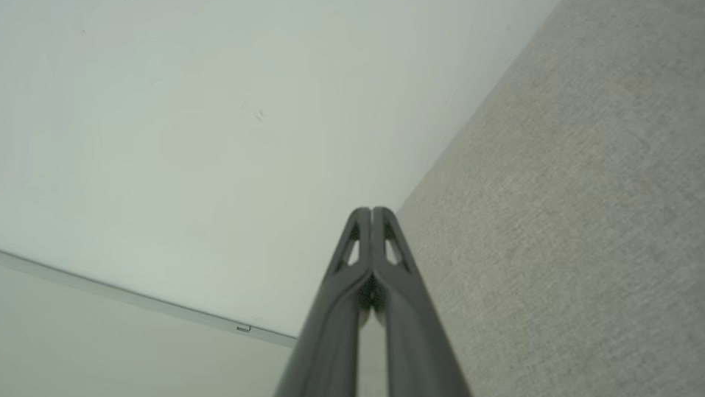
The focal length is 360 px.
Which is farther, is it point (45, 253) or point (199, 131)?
point (45, 253)

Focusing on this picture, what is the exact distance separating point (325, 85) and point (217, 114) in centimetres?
20.7

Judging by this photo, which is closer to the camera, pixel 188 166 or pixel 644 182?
pixel 644 182

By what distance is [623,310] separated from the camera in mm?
165

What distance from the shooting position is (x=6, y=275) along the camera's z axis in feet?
2.765

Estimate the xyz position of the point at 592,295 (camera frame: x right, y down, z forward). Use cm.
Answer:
(12.5, 5.1, 18.1)

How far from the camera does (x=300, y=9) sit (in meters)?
0.534

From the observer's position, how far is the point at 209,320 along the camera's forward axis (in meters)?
1.053

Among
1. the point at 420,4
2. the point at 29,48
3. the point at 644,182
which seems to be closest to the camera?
the point at 644,182

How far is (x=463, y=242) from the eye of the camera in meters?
0.310

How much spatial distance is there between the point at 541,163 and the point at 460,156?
134 millimetres

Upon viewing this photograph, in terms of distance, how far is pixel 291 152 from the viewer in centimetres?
68.3

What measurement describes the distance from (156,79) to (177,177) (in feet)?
0.666

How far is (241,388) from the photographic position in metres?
0.973

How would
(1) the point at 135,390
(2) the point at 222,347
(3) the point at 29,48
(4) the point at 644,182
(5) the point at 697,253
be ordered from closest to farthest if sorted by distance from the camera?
1. (5) the point at 697,253
2. (4) the point at 644,182
3. (3) the point at 29,48
4. (1) the point at 135,390
5. (2) the point at 222,347

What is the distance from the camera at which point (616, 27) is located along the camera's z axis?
0.241m

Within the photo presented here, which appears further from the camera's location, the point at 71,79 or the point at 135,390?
the point at 135,390

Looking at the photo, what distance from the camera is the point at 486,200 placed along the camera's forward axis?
1.000 ft

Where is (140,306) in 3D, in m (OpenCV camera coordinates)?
(-0.569, 0.288, 0.980)

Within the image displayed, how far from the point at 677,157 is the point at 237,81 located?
0.595 meters

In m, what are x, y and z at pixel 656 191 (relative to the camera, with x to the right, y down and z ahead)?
(0.151, -0.003, 0.170)

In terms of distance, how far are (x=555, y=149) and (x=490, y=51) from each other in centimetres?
34.7

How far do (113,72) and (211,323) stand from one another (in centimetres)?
72.1
